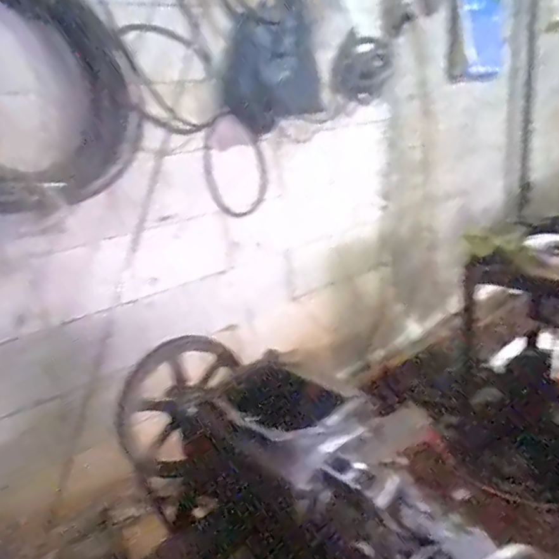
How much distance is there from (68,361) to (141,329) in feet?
1.075

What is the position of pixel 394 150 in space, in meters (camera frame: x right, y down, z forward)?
(0.457, -0.513, 1.982)

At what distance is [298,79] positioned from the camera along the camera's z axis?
1.567 metres

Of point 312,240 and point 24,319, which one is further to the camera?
point 312,240

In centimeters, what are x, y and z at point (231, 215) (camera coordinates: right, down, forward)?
(-16.0, -21.0, 164.6)

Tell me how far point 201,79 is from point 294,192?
1.793ft

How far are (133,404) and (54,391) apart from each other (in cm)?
68.8

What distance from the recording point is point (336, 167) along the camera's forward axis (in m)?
1.880

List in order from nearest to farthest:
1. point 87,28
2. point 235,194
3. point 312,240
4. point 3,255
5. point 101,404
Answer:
1. point 87,28
2. point 3,255
3. point 101,404
4. point 235,194
5. point 312,240

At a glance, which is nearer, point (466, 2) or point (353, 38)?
point (353, 38)

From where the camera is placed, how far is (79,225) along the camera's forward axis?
129.4 cm

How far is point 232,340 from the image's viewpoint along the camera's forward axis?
1780mm

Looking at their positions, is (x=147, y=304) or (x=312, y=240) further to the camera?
(x=312, y=240)

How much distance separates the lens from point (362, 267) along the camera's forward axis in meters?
2.000

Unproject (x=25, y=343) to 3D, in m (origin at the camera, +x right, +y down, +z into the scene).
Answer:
(-0.658, 0.165, 1.293)

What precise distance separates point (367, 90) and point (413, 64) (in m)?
0.185

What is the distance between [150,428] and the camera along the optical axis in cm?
80.6

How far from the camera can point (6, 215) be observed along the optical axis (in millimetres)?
1262

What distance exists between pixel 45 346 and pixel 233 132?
818 millimetres

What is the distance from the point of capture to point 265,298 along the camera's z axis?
1819mm

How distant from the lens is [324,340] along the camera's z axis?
1932mm

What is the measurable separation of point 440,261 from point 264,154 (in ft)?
3.369

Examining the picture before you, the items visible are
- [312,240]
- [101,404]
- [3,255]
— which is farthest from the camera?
[312,240]
